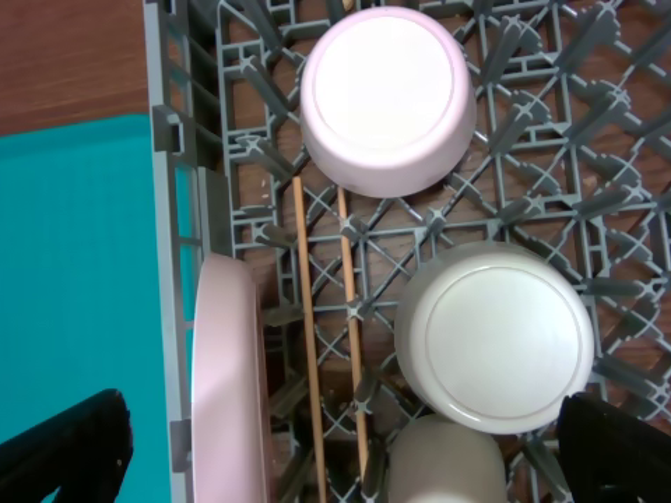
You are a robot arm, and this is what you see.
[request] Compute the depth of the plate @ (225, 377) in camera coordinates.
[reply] 168 millimetres
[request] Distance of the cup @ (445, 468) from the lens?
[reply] 237 millimetres
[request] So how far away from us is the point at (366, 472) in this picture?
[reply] 307 millimetres
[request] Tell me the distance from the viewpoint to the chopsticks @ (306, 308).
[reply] 334 millimetres
